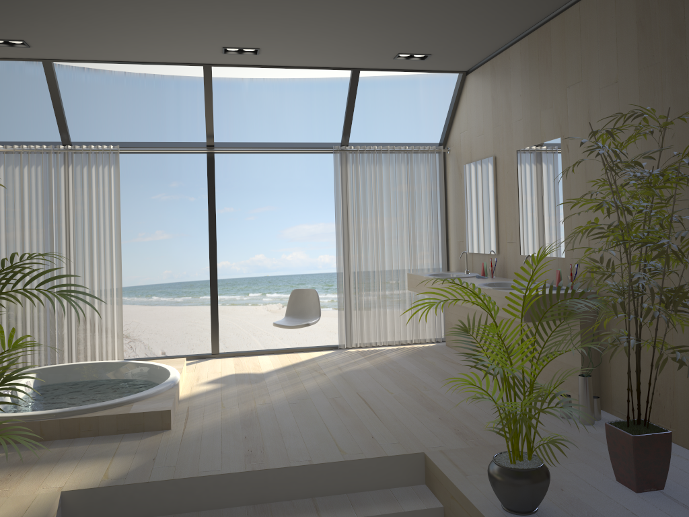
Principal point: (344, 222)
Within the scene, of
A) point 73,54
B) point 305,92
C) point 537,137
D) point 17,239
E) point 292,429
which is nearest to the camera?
point 292,429

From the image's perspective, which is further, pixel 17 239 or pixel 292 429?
pixel 17 239

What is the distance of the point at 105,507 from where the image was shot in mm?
2895

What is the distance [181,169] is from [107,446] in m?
13.0

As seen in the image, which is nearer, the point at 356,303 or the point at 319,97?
the point at 356,303

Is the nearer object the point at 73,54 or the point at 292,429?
the point at 292,429

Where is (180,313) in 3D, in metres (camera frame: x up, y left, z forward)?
(-2.39, 4.32, 15.70)

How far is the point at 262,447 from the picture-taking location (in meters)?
3.37

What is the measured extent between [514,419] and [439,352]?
3.41 meters

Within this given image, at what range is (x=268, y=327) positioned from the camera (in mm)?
16201

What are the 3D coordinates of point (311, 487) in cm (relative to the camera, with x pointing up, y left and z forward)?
(-137, 17, 310)

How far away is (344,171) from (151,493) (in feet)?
12.5

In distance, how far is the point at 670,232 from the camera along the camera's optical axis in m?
2.57

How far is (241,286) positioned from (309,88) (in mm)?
5734

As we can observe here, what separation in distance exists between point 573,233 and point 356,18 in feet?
7.65

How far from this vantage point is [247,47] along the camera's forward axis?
16.1 ft

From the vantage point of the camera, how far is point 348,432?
3.59 m

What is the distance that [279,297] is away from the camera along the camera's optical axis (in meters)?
16.3

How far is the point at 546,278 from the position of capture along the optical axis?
451 centimetres

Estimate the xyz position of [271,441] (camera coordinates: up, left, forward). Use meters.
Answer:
(-1.28, 0.43, 3.48)

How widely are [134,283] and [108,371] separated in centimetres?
1072

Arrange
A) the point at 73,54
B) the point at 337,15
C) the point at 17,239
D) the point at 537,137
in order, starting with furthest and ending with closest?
the point at 17,239
the point at 73,54
the point at 537,137
the point at 337,15

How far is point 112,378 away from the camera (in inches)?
200
